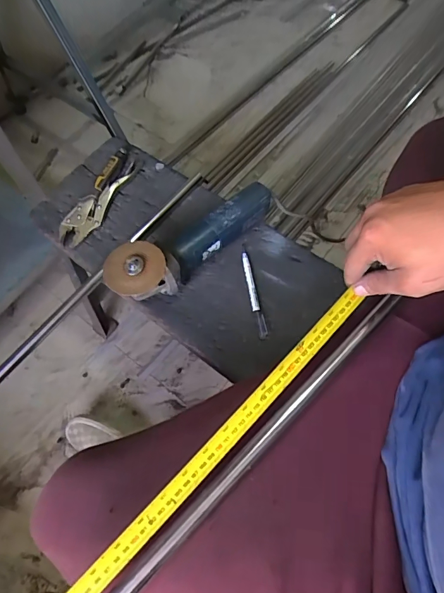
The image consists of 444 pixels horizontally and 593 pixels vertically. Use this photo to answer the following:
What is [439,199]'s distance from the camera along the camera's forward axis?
1.087 feet

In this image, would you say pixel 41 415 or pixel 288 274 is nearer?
pixel 288 274

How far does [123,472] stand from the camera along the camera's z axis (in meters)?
0.400

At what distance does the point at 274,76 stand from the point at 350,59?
9.52 inches

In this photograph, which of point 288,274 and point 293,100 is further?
point 293,100

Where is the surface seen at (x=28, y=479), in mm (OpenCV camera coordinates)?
(-435, 411, 932)

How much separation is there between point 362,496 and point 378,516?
2.0cm

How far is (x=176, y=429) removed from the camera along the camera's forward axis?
1.398 feet

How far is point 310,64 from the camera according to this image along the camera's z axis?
4.316 feet

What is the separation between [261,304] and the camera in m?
0.659

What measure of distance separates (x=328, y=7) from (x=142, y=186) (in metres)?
0.992

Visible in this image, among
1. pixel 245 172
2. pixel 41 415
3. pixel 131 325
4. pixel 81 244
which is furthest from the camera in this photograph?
pixel 245 172

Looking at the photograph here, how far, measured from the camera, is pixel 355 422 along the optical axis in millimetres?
397

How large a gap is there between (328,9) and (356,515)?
144.6 cm

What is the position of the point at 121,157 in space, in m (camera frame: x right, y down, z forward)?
(-0.188, -0.259, 0.774)

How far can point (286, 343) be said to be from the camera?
2.046ft

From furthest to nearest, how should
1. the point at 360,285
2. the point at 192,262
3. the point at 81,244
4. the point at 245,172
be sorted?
the point at 245,172 → the point at 81,244 → the point at 192,262 → the point at 360,285

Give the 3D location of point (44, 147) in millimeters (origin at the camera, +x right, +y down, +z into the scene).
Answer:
(-580, -485, 1359)

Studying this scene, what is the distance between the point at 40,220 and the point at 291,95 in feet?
3.000

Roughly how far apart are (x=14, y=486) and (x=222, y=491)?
2.510 ft

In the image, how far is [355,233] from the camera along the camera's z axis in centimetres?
39.5

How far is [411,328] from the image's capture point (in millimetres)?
439

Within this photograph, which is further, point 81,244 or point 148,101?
point 148,101
